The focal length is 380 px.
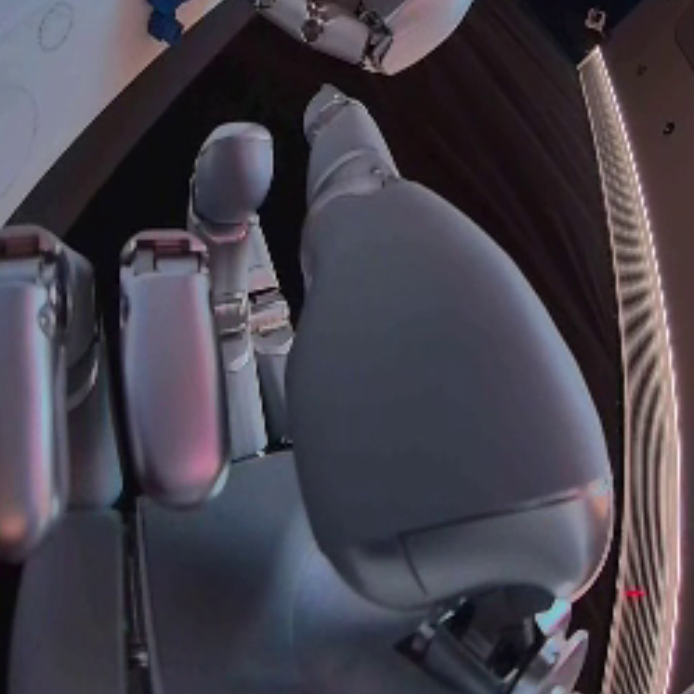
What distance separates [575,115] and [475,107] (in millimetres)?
1563

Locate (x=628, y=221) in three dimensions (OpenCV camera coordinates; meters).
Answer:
(1.816, -0.529, 1.969)

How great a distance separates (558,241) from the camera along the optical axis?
1.416 m

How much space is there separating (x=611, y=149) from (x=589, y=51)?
4.402 feet

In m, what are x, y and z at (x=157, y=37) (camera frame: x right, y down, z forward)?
(-0.136, -0.168, 0.203)

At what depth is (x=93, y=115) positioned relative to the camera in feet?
0.666

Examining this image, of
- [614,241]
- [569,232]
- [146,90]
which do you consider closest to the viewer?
[146,90]

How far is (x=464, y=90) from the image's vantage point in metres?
1.209

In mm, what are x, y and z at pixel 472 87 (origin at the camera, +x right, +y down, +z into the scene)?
(504, -781, 1256)

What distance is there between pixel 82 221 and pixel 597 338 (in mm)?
1806

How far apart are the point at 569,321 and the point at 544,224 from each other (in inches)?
12.93

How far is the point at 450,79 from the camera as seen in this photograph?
1165 mm

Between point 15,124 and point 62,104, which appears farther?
point 62,104

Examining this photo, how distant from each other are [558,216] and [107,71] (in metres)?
1.725

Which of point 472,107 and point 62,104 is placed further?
point 472,107

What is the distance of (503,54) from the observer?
1.569 m

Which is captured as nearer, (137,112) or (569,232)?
(137,112)

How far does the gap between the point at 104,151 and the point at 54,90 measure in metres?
0.113

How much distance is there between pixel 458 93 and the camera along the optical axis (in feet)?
3.863

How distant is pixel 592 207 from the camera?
1821 mm

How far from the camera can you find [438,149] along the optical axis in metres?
1.025

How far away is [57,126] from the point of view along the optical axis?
17.0 cm

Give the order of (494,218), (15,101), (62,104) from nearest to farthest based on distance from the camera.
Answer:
(15,101)
(62,104)
(494,218)
